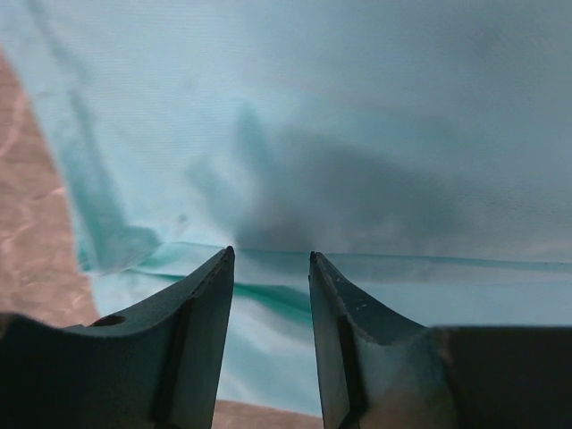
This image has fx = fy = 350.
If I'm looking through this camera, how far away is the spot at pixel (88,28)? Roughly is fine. Its depth is about 13 cm.
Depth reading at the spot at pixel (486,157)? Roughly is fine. Its depth is about 13 cm.
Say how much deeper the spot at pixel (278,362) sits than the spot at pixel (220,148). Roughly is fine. Something like 5 cm.
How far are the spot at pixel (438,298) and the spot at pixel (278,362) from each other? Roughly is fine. About 10 cm, straight-line.
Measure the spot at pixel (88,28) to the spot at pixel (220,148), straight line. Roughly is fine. 7 cm or so.
